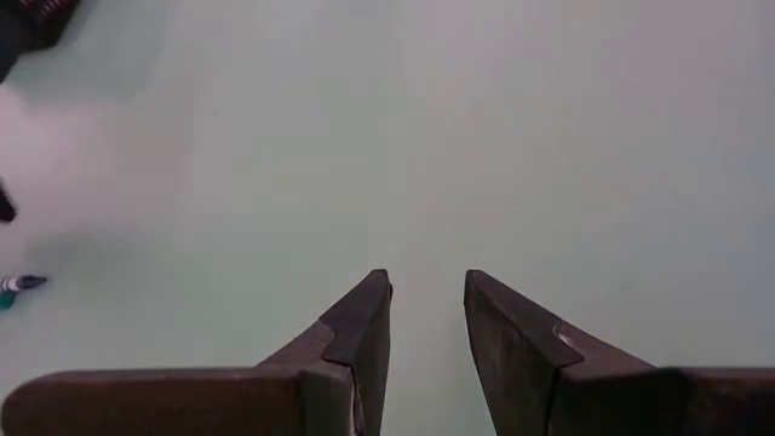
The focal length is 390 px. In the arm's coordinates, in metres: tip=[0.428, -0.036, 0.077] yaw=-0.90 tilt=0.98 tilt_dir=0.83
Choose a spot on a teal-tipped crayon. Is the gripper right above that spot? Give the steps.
Teal-tipped crayon: pixel (18, 285)
Where the gripper would land: (453, 358)
Offset right in the picture ≈ -0.252 m
Offset up in the picture ≈ 0.054 m
Picture right, in the arm's axes = (cos(yaw), sin(yaw)) = (cos(-0.90), sin(-0.90)) = (0.622, -0.783)
Picture up, in the arm's axes = (-sin(yaw), cos(yaw)) = (0.783, 0.622)
Move = offset right · picture right + offset up · picture up = -0.252 · (0.622, -0.783) + 0.054 · (0.783, 0.622) = (-0.114, 0.231) m
Target = tip + move = (0.428, -0.036) + (-0.114, 0.231) = (0.314, 0.195) m
Distance to move = √((-0.114)² + 0.231²) = 0.258 m
Lined up (within 0.02 m)? 0.258 ≥ 0.02, so no
